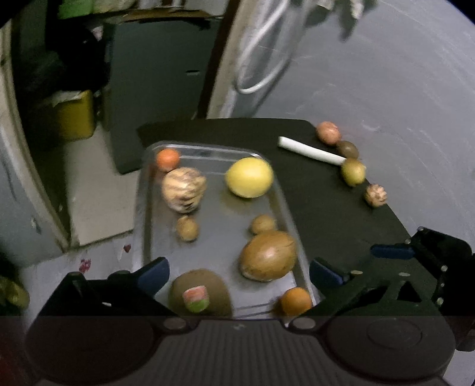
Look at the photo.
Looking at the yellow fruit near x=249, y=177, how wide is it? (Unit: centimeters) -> 6.5 centimeters.
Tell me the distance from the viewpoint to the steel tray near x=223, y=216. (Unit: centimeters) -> 29.8 centimeters.
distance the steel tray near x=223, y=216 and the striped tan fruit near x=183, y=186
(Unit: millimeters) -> 76 millimeters.
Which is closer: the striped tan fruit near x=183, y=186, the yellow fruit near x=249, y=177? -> The striped tan fruit.
